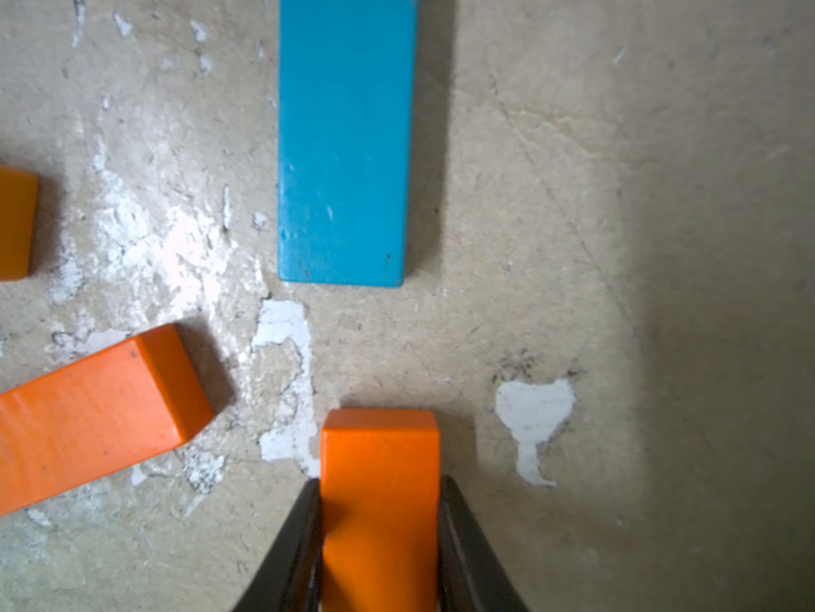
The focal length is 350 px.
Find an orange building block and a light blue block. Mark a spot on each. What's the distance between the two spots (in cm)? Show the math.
Orange building block: pixel (380, 447), depth ≈ 8.4 cm
Light blue block: pixel (359, 161), depth ≈ 7.6 cm
Offset across the image ≈ 6.1 cm
Depth offset = 8.4 − 7.6 = 0.8 cm
Total distance = √(offset across the image² + depth offset²) = √(6.1² + 0.8²) = 6.2 cm
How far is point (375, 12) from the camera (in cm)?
7.2
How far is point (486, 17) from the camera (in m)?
0.09
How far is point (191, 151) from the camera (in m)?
0.09
